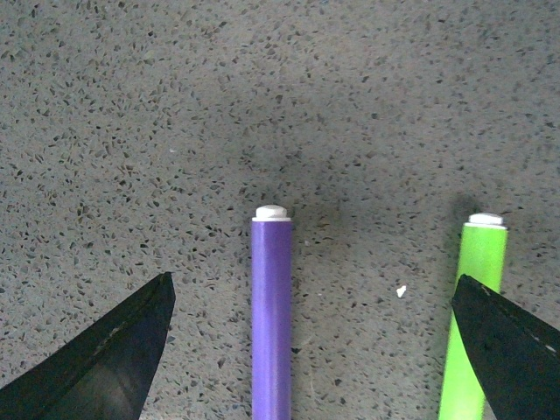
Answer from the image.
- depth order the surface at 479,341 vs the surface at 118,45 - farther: surface at 118,45
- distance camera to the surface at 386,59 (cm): 15
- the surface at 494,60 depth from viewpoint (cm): 15
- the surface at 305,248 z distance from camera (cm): 15
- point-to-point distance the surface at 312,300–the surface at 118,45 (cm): 14
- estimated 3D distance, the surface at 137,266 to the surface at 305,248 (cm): 7
